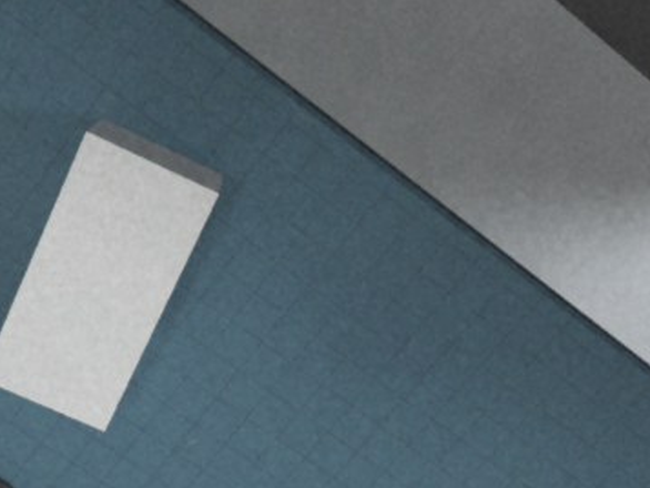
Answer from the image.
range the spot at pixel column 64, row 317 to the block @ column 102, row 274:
2.1 cm
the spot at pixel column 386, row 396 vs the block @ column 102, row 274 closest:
The block @ column 102, row 274
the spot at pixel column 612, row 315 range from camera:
132.1 cm
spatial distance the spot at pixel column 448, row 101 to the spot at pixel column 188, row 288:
95.0 cm
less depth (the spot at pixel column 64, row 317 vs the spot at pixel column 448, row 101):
The spot at pixel column 64, row 317
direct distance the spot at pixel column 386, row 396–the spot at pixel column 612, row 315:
106.8 cm
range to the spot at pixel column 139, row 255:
28.0 cm
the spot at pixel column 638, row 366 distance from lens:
33.7 cm
